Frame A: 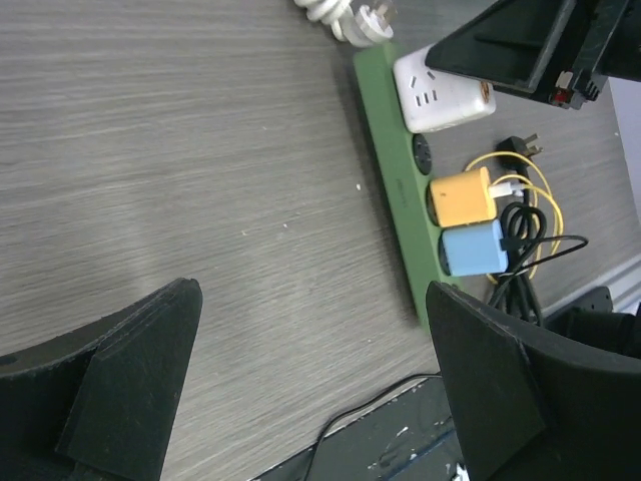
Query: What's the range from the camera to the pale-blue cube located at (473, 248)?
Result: 32.2 centimetres.
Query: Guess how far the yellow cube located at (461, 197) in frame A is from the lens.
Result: 32.0 centimetres.
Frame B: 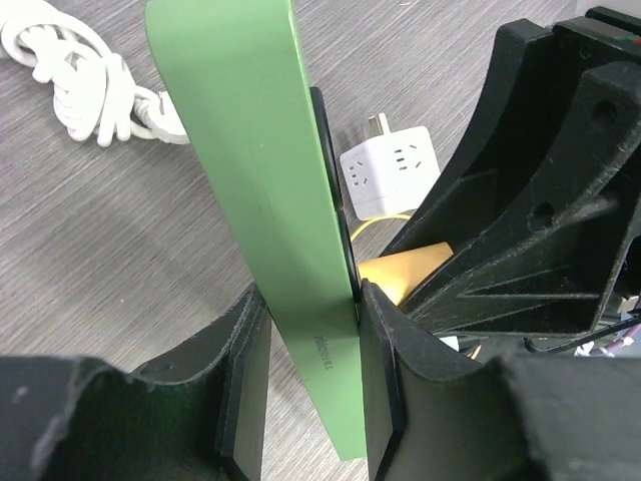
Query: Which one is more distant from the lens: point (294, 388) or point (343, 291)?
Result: Point (294, 388).
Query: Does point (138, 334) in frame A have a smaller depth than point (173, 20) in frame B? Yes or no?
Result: No.
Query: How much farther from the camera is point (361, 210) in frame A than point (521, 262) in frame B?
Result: 20.5 centimetres.
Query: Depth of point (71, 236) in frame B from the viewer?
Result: 25.1 centimetres.
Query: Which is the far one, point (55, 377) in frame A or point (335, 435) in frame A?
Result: Point (335, 435) in frame A.
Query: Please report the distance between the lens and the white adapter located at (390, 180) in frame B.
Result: 28.3 centimetres.
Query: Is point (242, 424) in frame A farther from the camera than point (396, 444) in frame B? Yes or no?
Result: Yes.
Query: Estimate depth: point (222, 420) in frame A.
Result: 27.5 centimetres.
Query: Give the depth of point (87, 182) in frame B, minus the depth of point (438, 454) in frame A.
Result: -10.8 centimetres.
